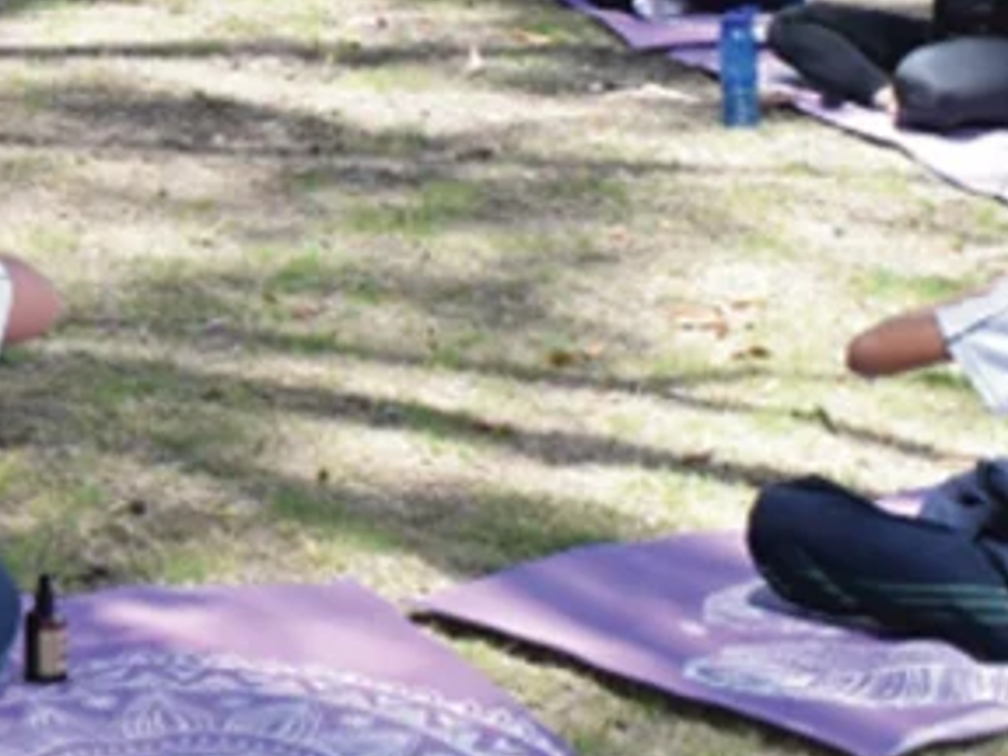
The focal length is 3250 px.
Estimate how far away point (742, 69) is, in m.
7.83
